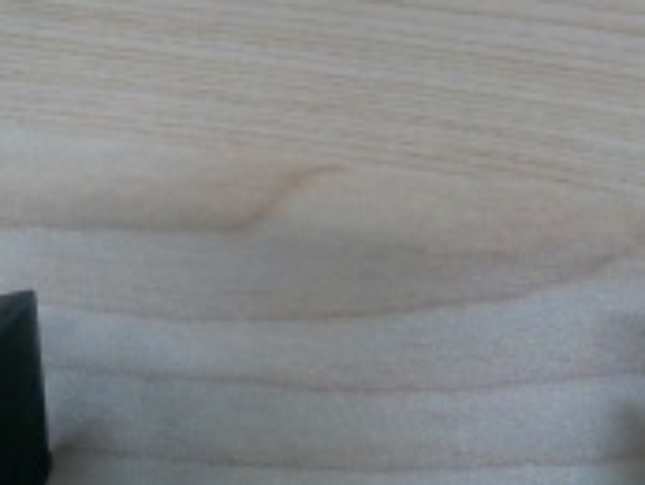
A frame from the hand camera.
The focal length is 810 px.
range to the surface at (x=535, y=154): 129mm
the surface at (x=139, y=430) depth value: 104mm
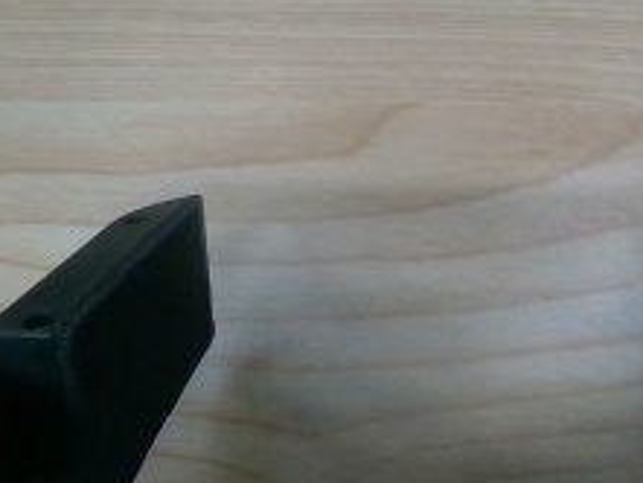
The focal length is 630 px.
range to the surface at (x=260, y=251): 123mm
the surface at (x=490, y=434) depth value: 101mm
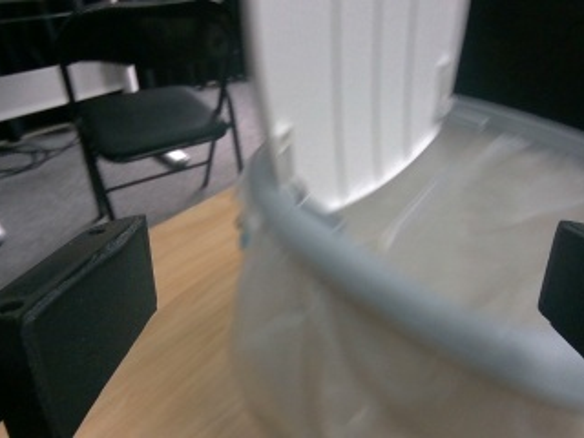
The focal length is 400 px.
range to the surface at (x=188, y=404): 351mm
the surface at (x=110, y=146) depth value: 1058mm
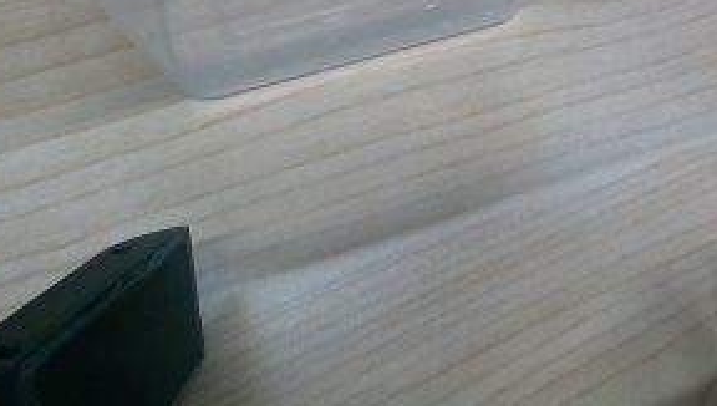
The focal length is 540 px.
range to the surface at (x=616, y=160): 111mm
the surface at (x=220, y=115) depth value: 125mm
